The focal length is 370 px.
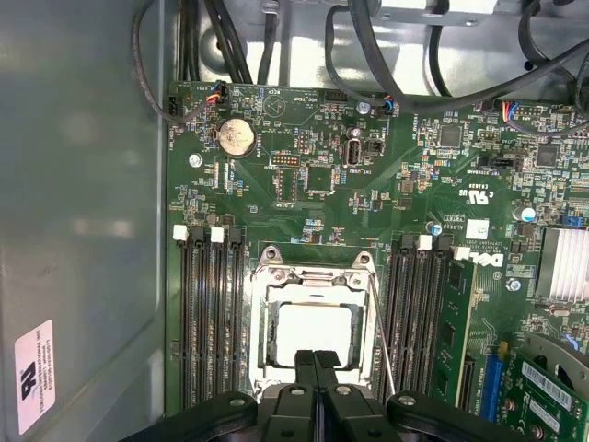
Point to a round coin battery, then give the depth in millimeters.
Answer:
[234, 137], 205 millimeters

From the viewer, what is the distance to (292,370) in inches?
8.72

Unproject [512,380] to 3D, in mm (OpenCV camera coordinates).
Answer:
(127, 90, 209)

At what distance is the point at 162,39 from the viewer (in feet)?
0.650

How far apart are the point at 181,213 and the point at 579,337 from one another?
26.0cm

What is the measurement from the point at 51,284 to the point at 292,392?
8.4cm

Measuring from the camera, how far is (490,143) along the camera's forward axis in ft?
0.697

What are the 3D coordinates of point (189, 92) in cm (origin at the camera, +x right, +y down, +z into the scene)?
(-5.9, -7.7, 20.8)

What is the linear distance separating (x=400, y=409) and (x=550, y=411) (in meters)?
0.128

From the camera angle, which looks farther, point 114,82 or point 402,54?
point 402,54

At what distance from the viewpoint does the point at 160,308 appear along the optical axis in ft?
0.721

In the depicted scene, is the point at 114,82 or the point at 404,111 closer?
the point at 114,82

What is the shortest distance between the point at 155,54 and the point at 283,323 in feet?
0.541

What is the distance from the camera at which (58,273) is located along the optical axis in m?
0.121

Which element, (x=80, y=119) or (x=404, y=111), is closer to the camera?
(x=80, y=119)

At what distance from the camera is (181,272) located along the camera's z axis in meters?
0.217

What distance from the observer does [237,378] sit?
0.230 metres

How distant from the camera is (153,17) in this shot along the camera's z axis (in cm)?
18.4
